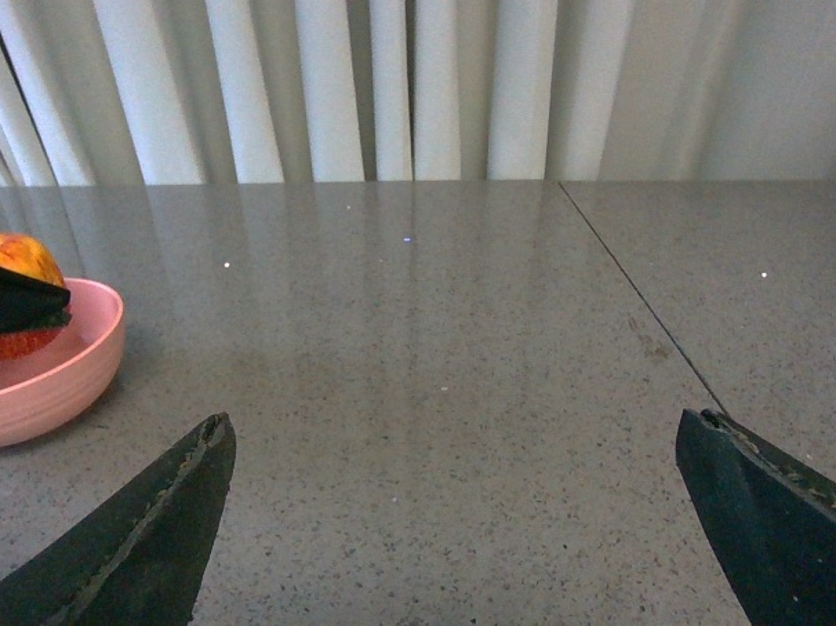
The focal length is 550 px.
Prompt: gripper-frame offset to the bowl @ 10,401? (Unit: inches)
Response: In the end effector's own frame, reaching the bowl @ 10,401 takes a move of 7.9 inches to the left, 4.3 inches down and 5.2 inches forward.

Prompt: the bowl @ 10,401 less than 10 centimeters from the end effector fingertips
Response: Nope

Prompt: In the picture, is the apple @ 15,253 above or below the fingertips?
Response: The apple @ 15,253 appears above the fingertips in the picture.

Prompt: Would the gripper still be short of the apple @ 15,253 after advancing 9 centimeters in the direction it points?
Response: Yep

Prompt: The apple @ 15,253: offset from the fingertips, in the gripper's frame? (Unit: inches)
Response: You'd move 8.6 inches to the left, 2.3 inches down and 7.8 inches forward.

